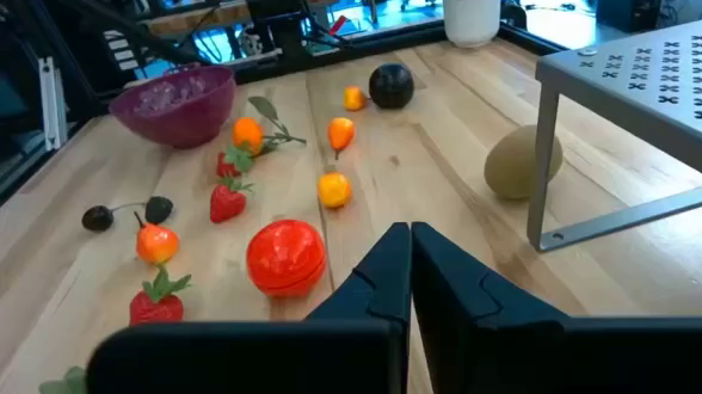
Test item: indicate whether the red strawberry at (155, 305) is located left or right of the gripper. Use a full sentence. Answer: To line up with the red strawberry at (155, 305), the gripper must shift left.
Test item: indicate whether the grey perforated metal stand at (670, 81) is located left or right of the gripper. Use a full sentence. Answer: To line up with the grey perforated metal stand at (670, 81), the gripper must shift right.
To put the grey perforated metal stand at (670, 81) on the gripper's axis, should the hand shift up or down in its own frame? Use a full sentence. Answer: In the gripper's frame, the vertical direction toward the grey perforated metal stand at (670, 81) is up.
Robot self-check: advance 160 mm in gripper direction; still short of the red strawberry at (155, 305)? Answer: nope
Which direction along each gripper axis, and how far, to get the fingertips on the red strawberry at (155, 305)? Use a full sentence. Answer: In the end effector's own frame, reaching the red strawberry at (155, 305) takes a move of 155 mm left, 109 mm down and 108 mm forward.
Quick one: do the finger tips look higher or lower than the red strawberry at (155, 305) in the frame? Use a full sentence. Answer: The finger tips are higher in the frame.
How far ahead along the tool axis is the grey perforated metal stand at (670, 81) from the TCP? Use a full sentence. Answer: The along-axis distance from the fingertips to the grey perforated metal stand at (670, 81) works out to 71 mm.
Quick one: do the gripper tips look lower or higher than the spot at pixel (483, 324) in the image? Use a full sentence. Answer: The gripper tips are higher in the image.
